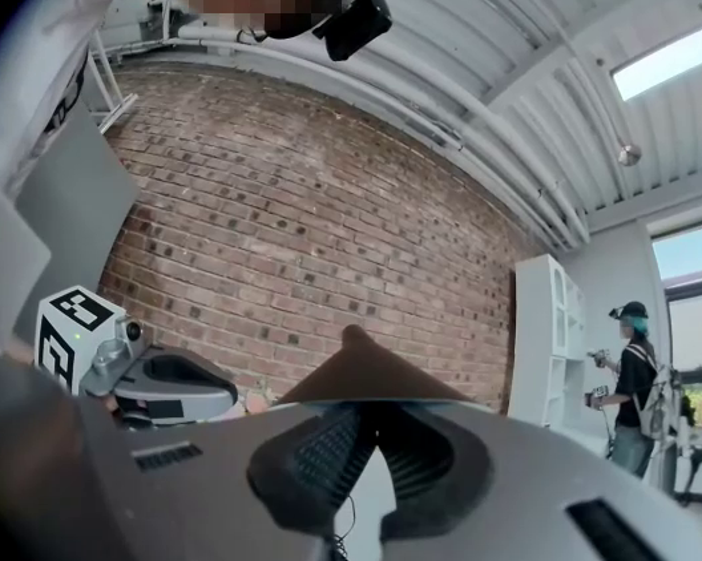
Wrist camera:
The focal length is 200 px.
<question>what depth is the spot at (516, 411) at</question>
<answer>0.865 metres</answer>
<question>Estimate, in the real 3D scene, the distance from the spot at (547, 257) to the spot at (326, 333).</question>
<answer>1.455 metres</answer>
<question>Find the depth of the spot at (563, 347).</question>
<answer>0.838 metres</answer>
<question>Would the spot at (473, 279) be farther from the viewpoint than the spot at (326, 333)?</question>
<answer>yes</answer>
